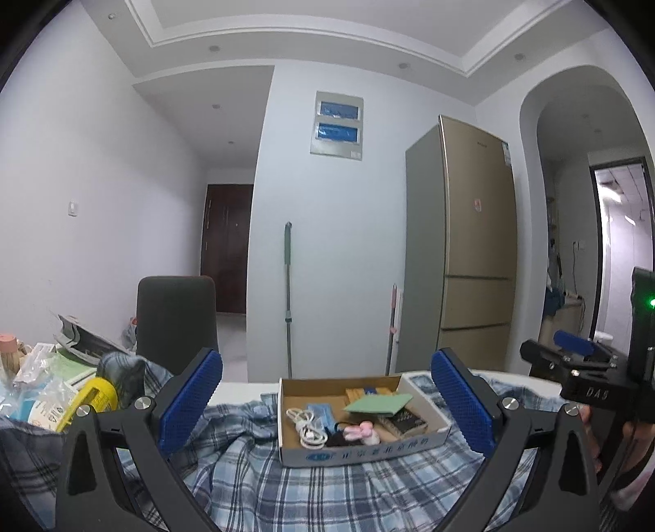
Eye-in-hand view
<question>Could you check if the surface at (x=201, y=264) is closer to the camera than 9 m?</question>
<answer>Yep</answer>
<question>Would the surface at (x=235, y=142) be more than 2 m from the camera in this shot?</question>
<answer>Yep</answer>
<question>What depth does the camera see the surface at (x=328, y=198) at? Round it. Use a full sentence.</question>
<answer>The camera depth at the surface at (x=328, y=198) is 1.4 m.</answer>
